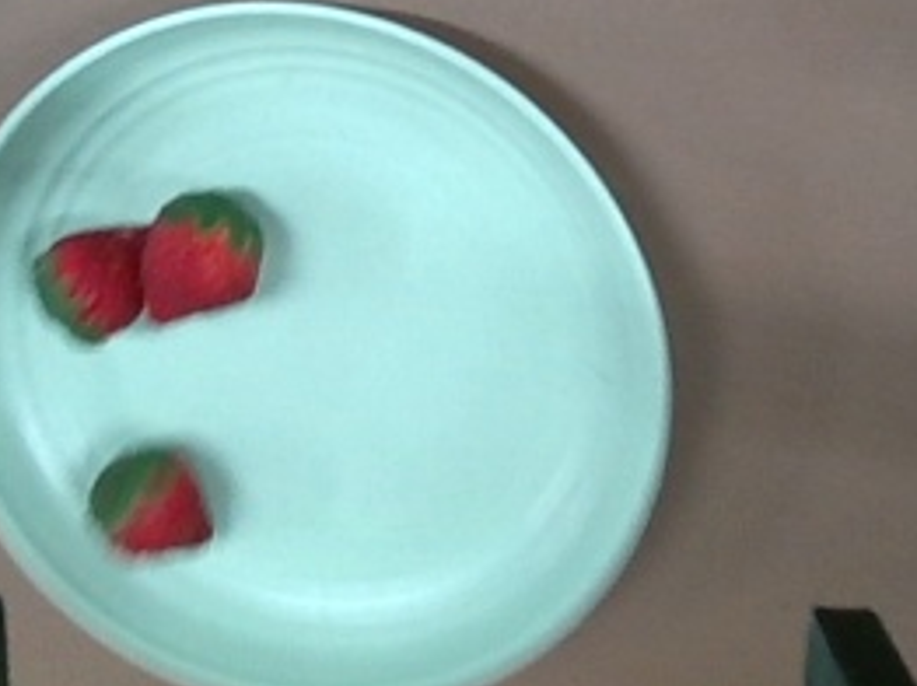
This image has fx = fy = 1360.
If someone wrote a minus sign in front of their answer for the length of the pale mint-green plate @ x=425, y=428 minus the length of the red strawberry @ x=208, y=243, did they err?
Yes
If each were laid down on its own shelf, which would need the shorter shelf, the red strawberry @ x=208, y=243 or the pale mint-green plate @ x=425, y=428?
The red strawberry
